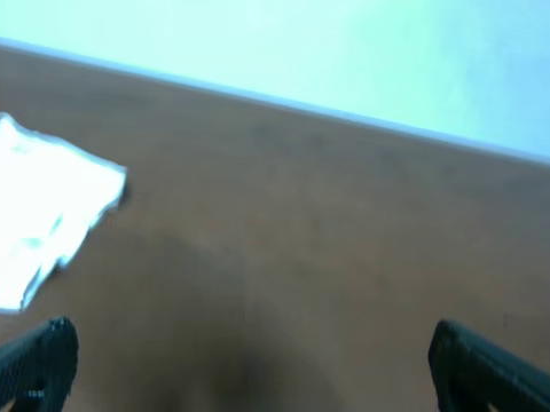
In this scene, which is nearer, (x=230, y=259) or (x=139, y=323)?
(x=139, y=323)

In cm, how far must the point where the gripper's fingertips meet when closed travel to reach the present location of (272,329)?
23.6

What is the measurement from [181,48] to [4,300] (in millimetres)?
468

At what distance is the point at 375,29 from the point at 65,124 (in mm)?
461

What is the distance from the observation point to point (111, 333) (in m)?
0.285

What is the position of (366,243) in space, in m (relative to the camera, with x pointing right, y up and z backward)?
(0.101, -0.042, -0.425)

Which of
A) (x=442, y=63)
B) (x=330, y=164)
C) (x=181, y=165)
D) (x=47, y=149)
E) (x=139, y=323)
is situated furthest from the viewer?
(x=442, y=63)

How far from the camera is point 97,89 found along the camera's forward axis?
1.843 feet

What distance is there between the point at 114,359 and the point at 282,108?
479 millimetres

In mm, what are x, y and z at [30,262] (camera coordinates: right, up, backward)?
(-201, -47, -290)

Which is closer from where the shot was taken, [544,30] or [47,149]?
[47,149]

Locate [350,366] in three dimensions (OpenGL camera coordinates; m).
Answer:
(0.061, -0.133, -0.310)

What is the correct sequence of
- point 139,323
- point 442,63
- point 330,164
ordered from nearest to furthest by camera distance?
point 139,323 → point 330,164 → point 442,63

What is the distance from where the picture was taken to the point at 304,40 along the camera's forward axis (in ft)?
1.898

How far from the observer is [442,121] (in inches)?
25.39

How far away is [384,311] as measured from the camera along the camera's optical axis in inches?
14.11

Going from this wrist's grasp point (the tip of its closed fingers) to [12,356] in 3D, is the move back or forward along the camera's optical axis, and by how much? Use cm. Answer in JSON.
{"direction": "back", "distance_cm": 2.7}

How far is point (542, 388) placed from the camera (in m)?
0.065

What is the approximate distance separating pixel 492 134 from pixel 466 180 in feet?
0.454

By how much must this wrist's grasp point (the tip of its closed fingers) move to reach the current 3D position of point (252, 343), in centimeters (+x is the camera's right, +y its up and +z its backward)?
(-1.1, -8.0, -21.0)

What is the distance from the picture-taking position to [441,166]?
0.590 m

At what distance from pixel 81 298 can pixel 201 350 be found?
0.111m

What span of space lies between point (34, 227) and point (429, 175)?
0.507 m

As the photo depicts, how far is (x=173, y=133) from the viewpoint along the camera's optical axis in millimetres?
513

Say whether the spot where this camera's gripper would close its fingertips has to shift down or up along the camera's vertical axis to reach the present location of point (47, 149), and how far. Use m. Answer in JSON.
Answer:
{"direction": "up", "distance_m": 0.091}

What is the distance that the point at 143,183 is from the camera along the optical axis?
42.2 centimetres
